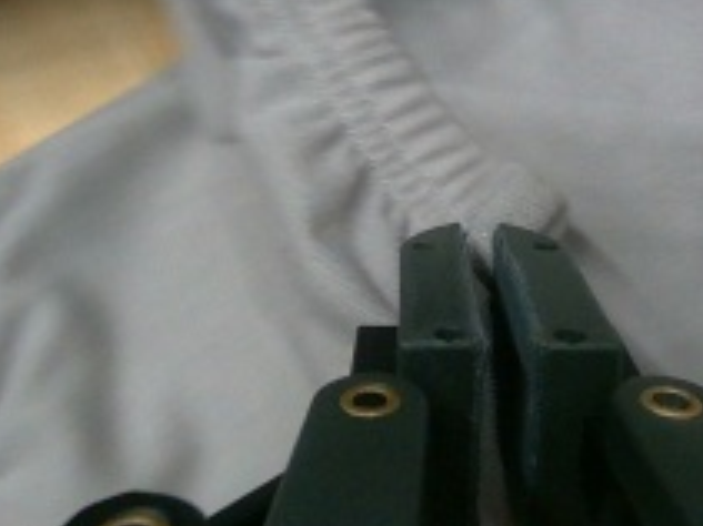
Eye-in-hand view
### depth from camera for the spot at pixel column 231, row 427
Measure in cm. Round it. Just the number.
11

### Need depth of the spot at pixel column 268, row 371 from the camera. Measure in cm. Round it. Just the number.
12

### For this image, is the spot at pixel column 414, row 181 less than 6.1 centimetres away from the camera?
no

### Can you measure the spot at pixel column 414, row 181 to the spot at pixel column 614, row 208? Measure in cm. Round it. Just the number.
4

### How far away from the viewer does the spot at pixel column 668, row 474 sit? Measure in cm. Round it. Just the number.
6

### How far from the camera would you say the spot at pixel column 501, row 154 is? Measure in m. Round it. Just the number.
0.14

